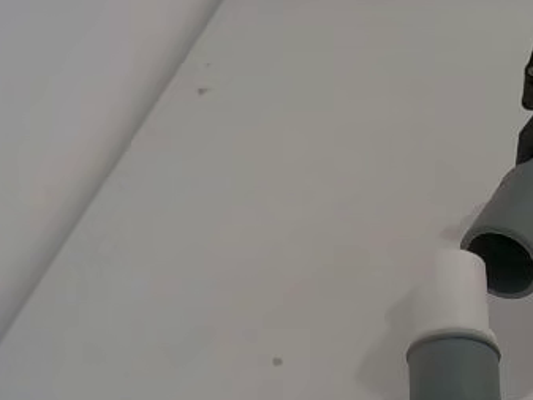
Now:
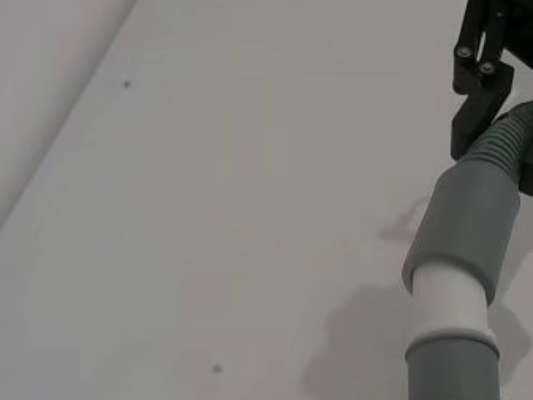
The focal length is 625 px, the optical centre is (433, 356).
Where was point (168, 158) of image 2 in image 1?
[240, 156]
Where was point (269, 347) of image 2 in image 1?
[330, 337]
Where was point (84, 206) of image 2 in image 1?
[160, 196]
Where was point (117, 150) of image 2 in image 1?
[193, 147]
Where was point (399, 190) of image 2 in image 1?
[460, 196]
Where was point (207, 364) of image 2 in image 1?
[271, 349]
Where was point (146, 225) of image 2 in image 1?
[217, 217]
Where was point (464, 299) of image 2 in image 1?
moved
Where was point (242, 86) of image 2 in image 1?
[313, 92]
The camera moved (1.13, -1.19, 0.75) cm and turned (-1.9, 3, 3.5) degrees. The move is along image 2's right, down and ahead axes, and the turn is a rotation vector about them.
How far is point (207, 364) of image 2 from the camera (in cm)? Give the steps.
Match in image 1: (271, 349)
Lens distortion: small
With the camera's turn undone = (271, 349) rotated by (1.9, -3, -3.5) degrees = (235, 339)
Disparity in x = 235 - 207 = 28 px
Pixels from centre = 235 - 433 = -198 px
Depth = (focal length · move right - pixels from centre · move ahead) / disparity = (625 · 1.13 - (-198) · 0.75) / 28 = (706.25 - (-148.5)) / 28 = 854.75 / 28 = 30.5 cm
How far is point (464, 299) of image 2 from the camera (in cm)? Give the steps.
Match in image 1: it moved, so can't triangulate
Depth ≈ 17.2 cm
